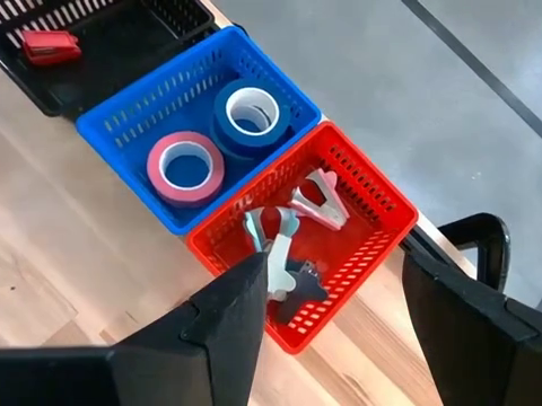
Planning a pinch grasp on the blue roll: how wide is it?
6.2cm.
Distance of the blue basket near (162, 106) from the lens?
31.0cm.
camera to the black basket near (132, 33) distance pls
34.3cm.
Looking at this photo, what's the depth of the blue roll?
31.0cm.
